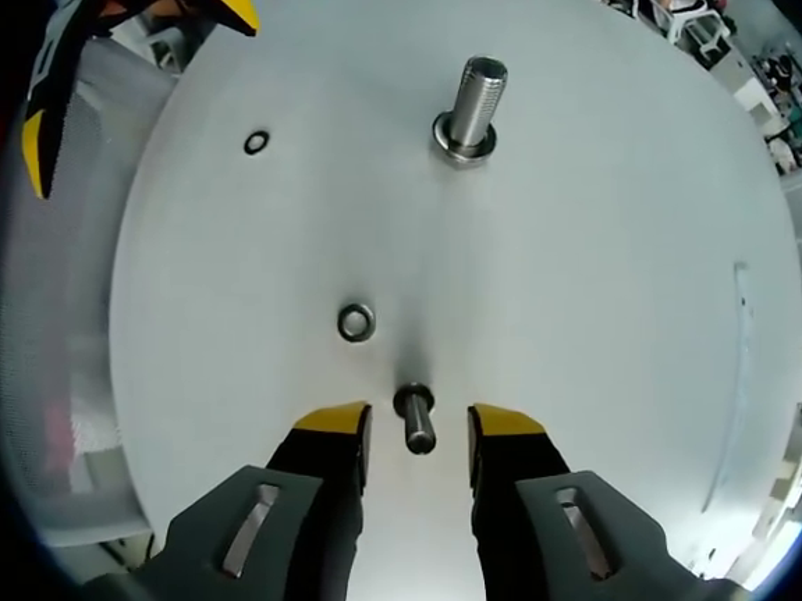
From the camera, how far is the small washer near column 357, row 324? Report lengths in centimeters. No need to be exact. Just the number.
14
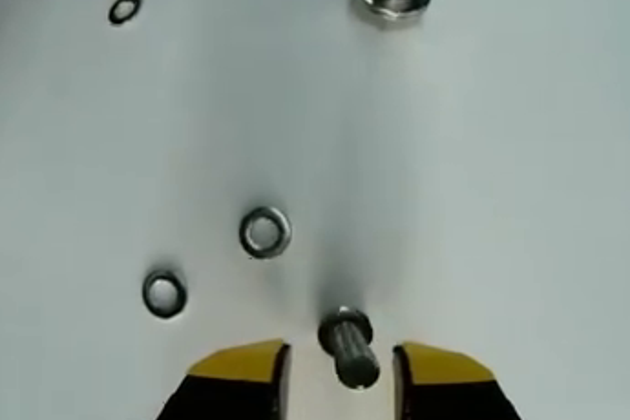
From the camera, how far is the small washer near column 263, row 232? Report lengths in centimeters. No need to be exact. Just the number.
14
